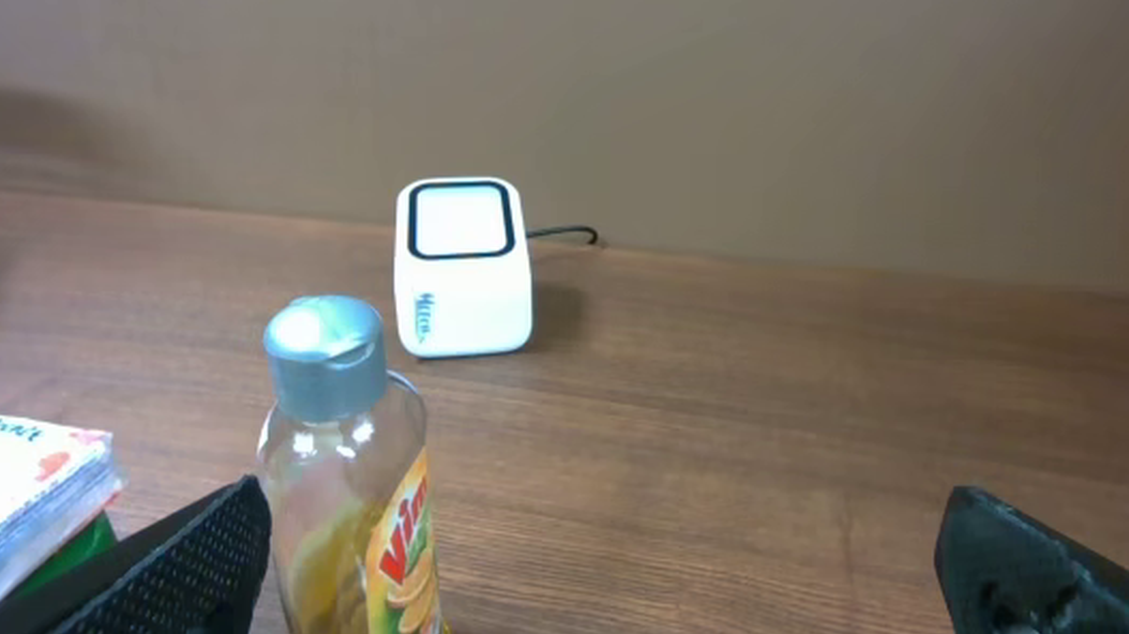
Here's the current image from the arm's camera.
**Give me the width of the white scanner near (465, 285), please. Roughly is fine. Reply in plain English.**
Around 9 cm, I'd say.

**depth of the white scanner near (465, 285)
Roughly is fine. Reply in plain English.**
I'd estimate 45 cm.

